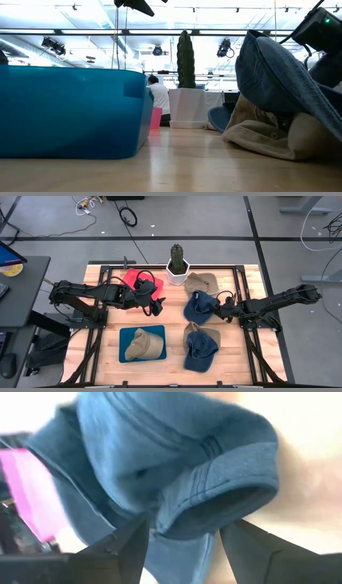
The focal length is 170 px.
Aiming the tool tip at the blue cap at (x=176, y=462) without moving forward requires 0.006 m left and 0.033 m up.
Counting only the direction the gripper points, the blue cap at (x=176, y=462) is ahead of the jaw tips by 0.012 m.
